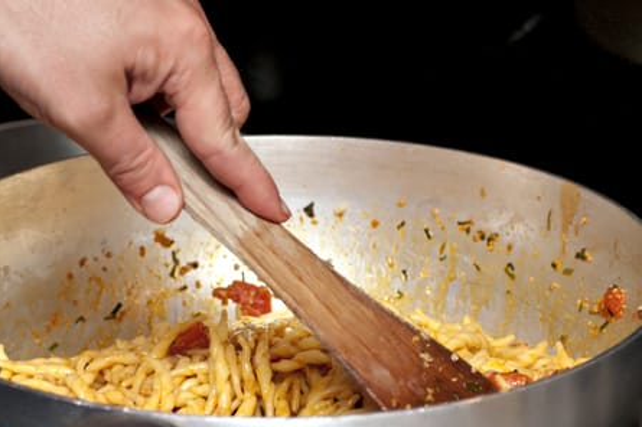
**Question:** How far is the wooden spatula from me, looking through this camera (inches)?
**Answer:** 32.6

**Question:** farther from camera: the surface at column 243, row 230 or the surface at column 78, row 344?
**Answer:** surface at column 78, row 344

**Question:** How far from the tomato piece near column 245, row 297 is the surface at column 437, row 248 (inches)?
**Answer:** 4.6

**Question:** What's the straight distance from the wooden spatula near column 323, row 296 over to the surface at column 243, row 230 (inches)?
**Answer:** 2.0

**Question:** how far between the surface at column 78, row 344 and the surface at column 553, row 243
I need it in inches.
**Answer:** 10.7

